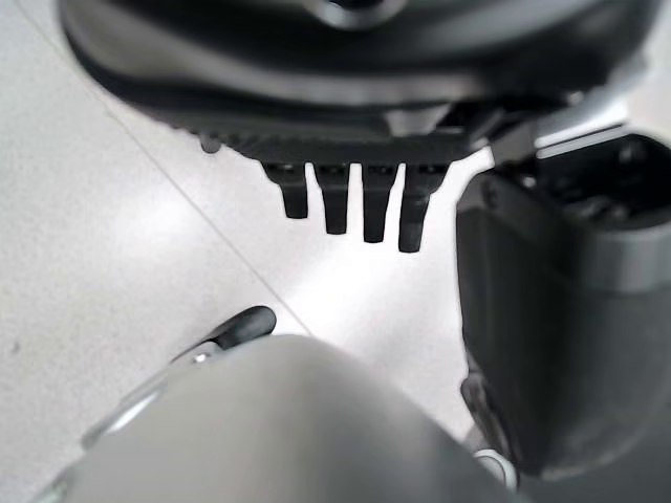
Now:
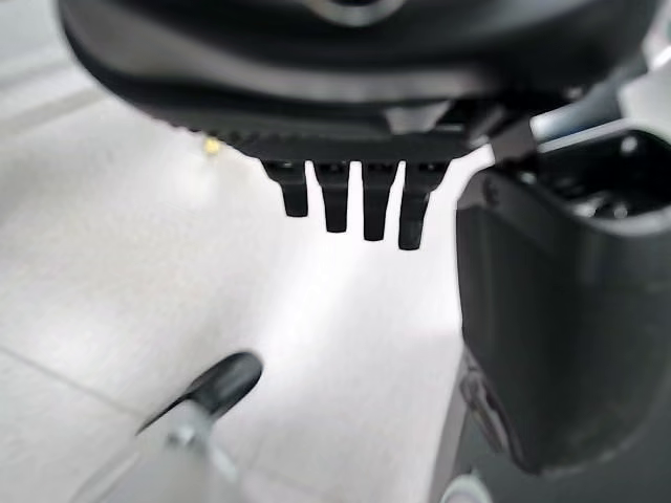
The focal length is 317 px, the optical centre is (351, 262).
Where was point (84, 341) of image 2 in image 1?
[258, 247]
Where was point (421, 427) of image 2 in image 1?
hidden
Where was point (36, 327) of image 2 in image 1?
[230, 226]
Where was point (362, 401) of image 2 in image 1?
[428, 361]
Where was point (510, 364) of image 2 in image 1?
on the gripper
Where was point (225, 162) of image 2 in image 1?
hidden
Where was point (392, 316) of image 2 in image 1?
hidden
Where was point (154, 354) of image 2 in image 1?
[299, 273]
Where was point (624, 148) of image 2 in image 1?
on the gripper
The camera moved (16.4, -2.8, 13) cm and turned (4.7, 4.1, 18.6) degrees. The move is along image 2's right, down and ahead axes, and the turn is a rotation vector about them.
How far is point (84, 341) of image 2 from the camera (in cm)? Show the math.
Match in image 1: (258, 247)
Lens distortion: small
With the camera's turn undone = (258, 247) rotated by (-4.7, -4.1, -18.6) degrees = (237, 308)
Parallax in x = 237 - 84 = 153 px
Pixels from centre = 237 - 351 = -114 px
Depth = (focal length · move right - pixels from centre · move ahead) / parallax = (317 · 16.4 - (-114) · 13) / 153 = (5198.8 - (-1482)) / 153 = 6680.8 / 153 = 43.7 cm
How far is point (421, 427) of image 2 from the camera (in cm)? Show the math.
Match in image 1: hidden, so can't triangulate
Estimated depth ≈ 55.5 cm
